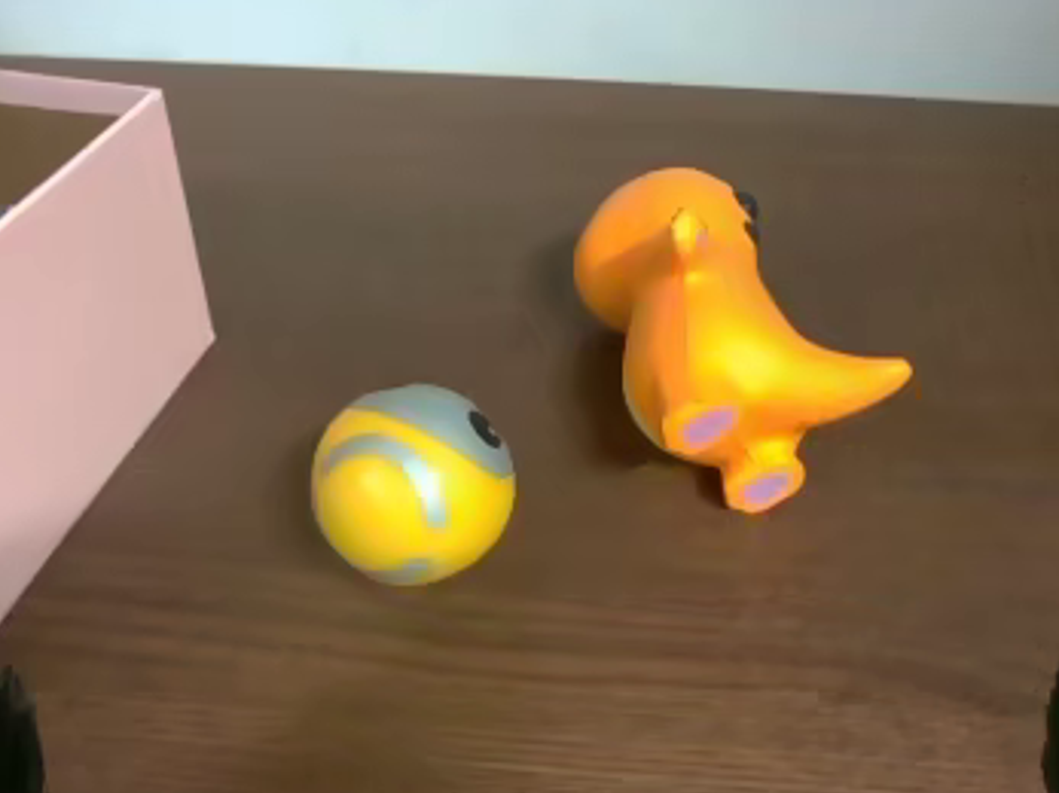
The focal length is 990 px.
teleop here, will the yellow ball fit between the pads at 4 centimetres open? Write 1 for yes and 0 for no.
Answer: 0
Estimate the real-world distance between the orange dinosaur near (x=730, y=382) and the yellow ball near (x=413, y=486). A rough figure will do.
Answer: ~10 centimetres
